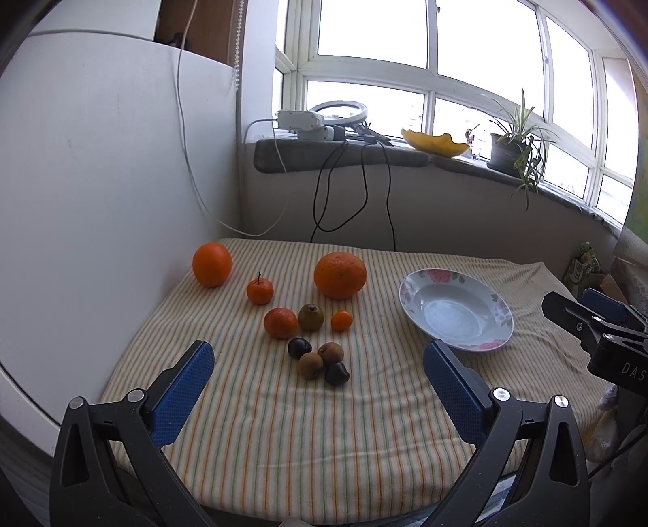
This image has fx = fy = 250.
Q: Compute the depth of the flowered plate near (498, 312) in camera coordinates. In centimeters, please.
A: The flowered plate near (498, 312) sits about 29.3 cm away.
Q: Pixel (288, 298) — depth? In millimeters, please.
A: About 354 mm.
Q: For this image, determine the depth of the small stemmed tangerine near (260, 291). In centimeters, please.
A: About 33.0 cm.
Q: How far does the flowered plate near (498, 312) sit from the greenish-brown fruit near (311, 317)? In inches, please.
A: About 10.8 in.
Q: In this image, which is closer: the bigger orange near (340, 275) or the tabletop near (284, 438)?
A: The tabletop is closer.
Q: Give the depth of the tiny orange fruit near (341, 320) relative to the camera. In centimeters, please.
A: I'd estimate 30.0 cm.
